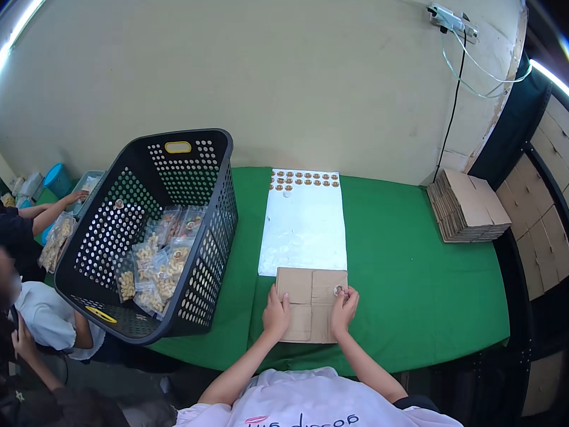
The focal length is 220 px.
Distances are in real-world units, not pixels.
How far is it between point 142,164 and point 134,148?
7.3cm

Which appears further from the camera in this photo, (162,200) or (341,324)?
(162,200)

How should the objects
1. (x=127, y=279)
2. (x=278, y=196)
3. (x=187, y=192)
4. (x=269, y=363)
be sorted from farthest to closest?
1. (x=278, y=196)
2. (x=187, y=192)
3. (x=127, y=279)
4. (x=269, y=363)

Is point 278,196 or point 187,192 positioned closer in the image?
point 187,192

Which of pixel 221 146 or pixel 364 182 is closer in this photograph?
pixel 221 146

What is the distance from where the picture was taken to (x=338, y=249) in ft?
2.47

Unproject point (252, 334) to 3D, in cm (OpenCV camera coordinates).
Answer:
(-9.2, 35.5, 56.4)

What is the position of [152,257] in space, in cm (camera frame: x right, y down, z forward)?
(-46.3, 15.5, 65.3)

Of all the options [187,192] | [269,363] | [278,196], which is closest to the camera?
[269,363]

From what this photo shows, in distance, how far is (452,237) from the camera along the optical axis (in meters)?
0.74

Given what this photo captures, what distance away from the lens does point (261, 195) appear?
866mm

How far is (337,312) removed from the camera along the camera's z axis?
1.536 ft

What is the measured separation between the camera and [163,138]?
598 mm

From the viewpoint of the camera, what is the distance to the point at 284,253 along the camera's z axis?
0.73 m

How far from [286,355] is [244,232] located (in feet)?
1.45

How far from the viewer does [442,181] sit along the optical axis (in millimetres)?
827

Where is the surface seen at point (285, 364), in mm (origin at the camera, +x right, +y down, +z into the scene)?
(8, 431, 514)

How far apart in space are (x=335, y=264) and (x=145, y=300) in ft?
2.18

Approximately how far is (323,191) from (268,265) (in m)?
0.39

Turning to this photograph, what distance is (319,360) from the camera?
0.53 m

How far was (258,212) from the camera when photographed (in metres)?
0.82

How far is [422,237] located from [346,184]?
41.2 centimetres

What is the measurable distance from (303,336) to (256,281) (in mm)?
247
